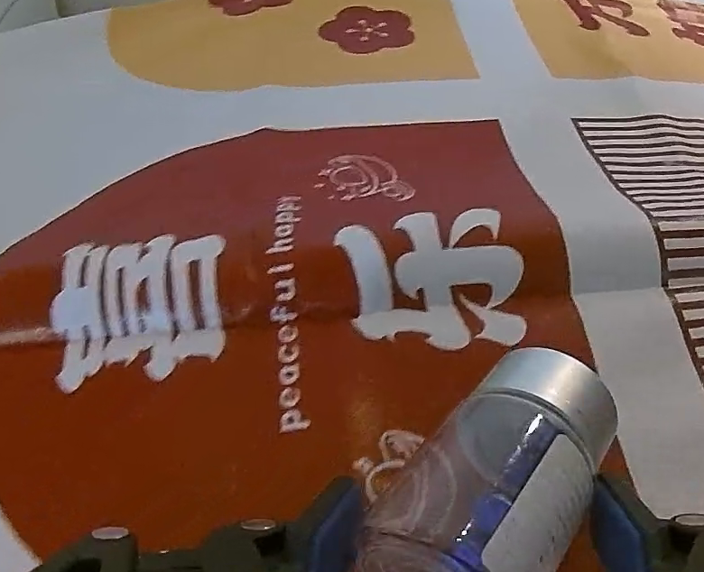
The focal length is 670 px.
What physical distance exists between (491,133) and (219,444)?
18.9 centimetres

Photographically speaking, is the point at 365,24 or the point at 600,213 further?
the point at 365,24

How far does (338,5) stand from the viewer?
1.284ft

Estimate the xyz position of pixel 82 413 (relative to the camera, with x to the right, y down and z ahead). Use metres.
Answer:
(-0.086, 0.038, 0.200)

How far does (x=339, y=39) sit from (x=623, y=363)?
0.25 metres

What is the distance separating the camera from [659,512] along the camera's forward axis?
17.3cm

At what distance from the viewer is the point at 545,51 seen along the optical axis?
1.167ft

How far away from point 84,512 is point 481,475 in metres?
0.12

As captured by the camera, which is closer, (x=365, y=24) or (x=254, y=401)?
(x=254, y=401)

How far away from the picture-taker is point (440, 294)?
226 millimetres

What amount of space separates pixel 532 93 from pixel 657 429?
19.7 cm

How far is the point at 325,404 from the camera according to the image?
0.654ft

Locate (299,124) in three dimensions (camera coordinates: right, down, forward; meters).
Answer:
(-0.026, -0.074, 0.308)

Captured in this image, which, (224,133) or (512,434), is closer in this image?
(512,434)

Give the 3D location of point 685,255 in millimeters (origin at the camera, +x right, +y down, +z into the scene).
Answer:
(124, -13, 231)

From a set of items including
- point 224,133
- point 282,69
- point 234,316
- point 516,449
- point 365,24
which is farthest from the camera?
point 365,24

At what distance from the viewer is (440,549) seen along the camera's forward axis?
0.370 feet

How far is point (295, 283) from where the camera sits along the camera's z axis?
22.5cm

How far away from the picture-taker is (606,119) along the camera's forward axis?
311 mm

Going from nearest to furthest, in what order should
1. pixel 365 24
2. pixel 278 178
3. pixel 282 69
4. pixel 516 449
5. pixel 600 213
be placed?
pixel 516 449, pixel 600 213, pixel 278 178, pixel 282 69, pixel 365 24

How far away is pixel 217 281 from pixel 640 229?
154 millimetres

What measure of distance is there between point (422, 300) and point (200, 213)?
0.09m

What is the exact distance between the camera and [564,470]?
0.428ft
